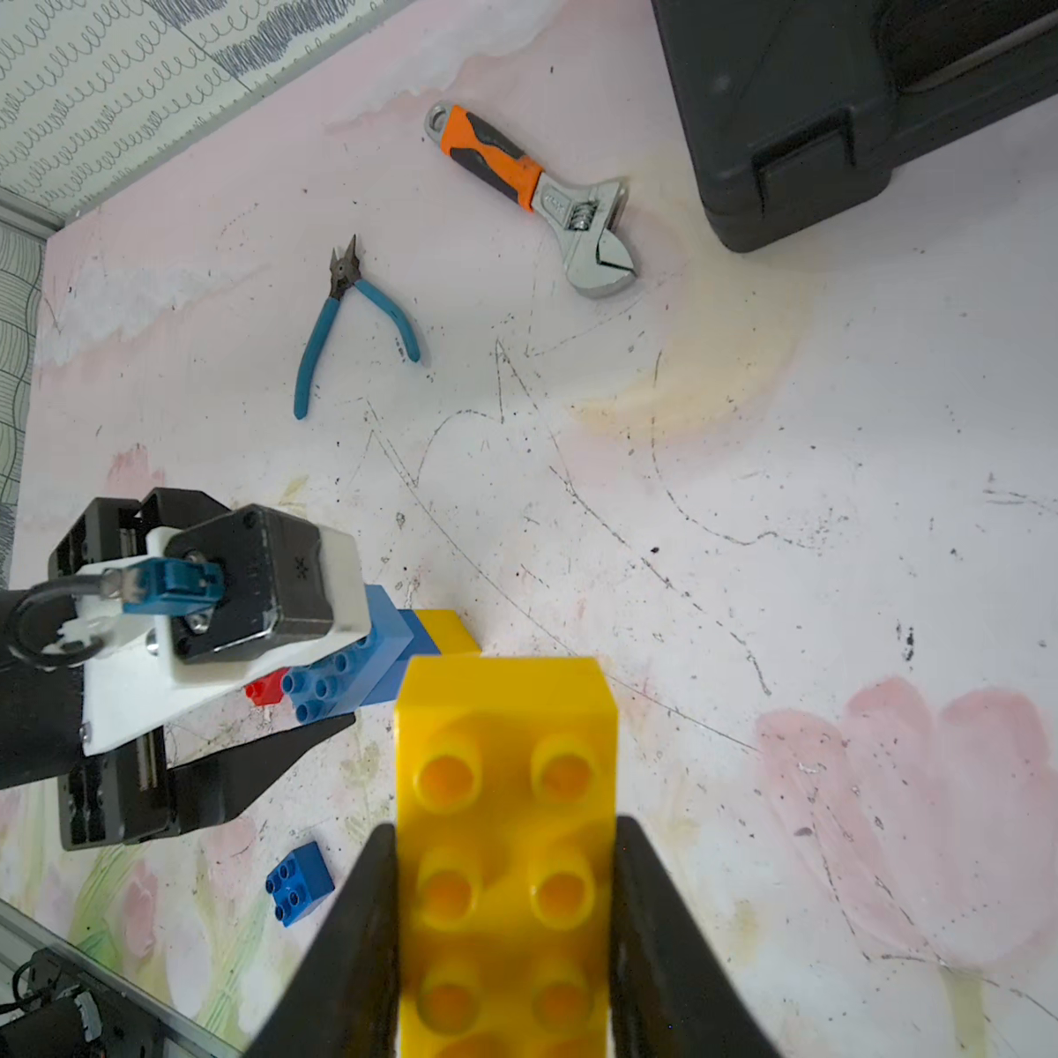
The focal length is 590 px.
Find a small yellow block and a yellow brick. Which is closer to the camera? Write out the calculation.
Small yellow block: at (442, 622), depth ≈ 33.8 cm
Yellow brick: at (506, 725), depth ≈ 8.4 cm
Compare the depths: 8.4 < 33.8
Closer to the camera: yellow brick
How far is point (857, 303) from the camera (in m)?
0.26
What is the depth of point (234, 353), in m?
0.51
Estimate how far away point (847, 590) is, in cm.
25.4
